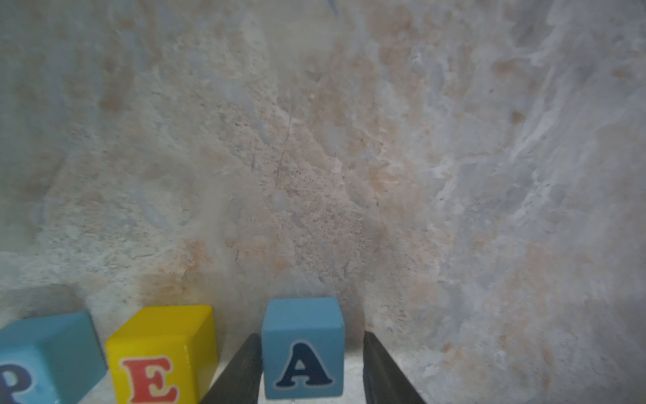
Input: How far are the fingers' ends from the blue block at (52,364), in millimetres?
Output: 92 mm
